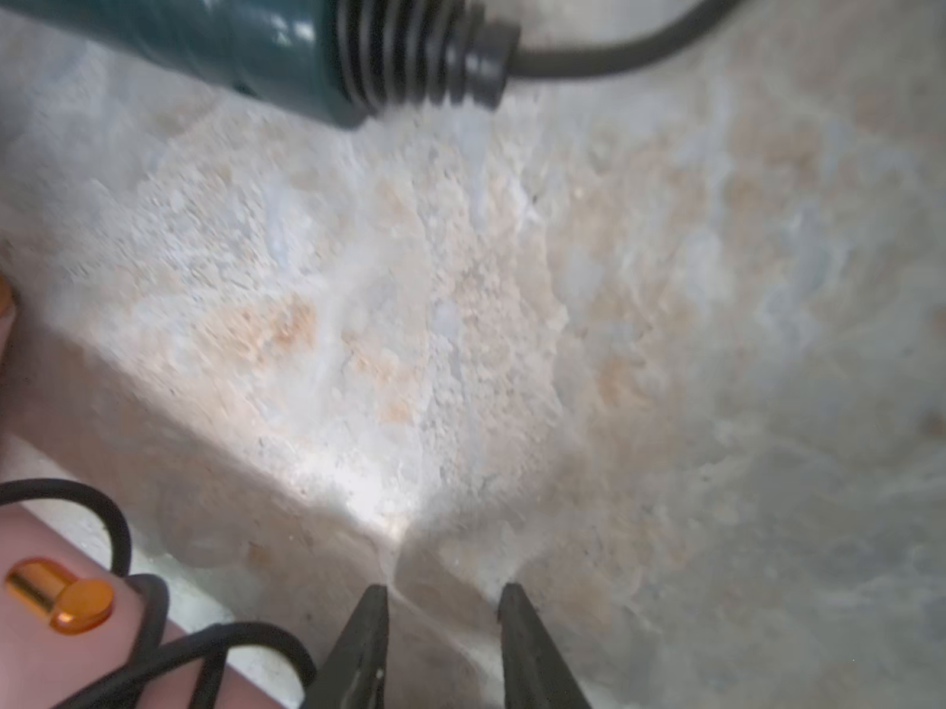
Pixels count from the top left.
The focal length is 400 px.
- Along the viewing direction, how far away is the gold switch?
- 9.1 centimetres
